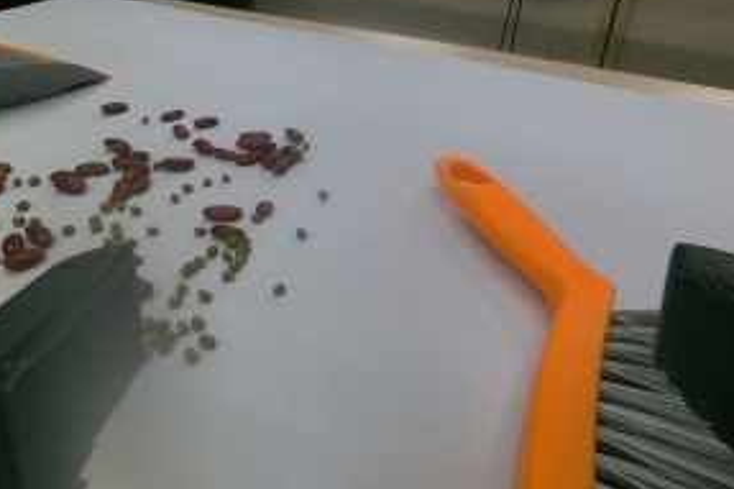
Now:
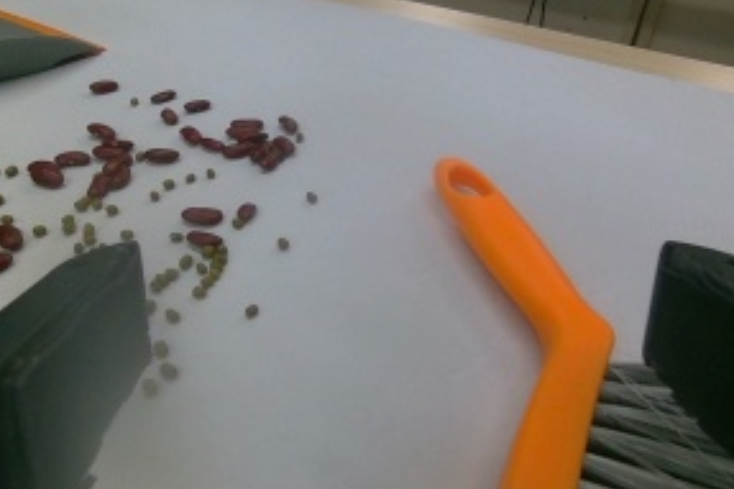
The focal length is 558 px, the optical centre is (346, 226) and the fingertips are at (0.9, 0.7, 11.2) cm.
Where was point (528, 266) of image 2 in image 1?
[531, 239]
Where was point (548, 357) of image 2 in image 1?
[556, 314]
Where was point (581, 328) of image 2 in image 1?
[585, 287]
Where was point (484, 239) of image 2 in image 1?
[489, 220]
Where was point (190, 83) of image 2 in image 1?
[196, 103]
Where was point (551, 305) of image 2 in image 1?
[554, 270]
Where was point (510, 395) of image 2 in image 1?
[524, 349]
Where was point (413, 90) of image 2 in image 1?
[406, 105]
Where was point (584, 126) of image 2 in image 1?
[567, 131]
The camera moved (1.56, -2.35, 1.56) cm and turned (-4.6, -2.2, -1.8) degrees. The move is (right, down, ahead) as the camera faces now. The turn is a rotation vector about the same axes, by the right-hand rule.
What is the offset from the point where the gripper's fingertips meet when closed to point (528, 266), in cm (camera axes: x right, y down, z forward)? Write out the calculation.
In image 1: (531, 239)
Lens distortion: small
With the camera's turn undone = (531, 239) rotated by (4.6, 2.2, 1.8) degrees = (555, 200)
Parallax in y = 200 - 266 = -66 px
Pixels from centre = 200 - 226 = -26 px
Depth = (focal length × move down - pixels from centre × move ahead) / parallax = (558 × (-2.35) - (-26) × 1.56) / (-66) = (-1311.3 - (-40.56)) / (-66) = -1270.74 / (-66) = 19.3 cm
Right of the camera = (x - centre x) × depth / focal length = (528 - 346) × 19.3 / 558 = 6.3 cm
Down from the camera = (y - centre y) × depth / focal length = (266 - 226) × 19.3 / 558 = 1.4 cm
Offset = (right, down, depth) - fingertips = (6.3, 1.4, 19.3) - (0.9, 0.7, 11.2) = (5.4, 0.7, 8.1) cm
If I closed now, would that point be between the fingertips? no
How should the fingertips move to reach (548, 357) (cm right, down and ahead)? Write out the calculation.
In image 1: (556, 314)
Lens distortion: small
With the camera's turn undone = (556, 314) rotated by (4.6, 2.2, 1.8) degrees = (576, 276)
Parallax in y = 276 - 357 = -81 px
Pixels from centre = 276 - 226 = 50 px
Depth = (focal length × move down - pixels from centre × move ahead) / parallax = (558 × (-2.35) - 50 × 1.56) / (-81) = (-1311.3 - 78) / (-81) = -1389.3 / (-81) = 17.2 cm
Right of the camera = (x - centre x) × depth / focal length = (548 - 346) × 17.2 / 558 = 6.2 cm
Down from the camera = (y - centre y) × depth / focal length = (357 - 226) × 17.2 / 558 = 4.0 cm
Offset = (right, down, depth) - fingertips = (6.2, 4.0, 17.2) - (0.9, 0.7, 11.2) = (5.3, 3.3, 6.0) cm
If I closed now, would that point be between the fingertips? no
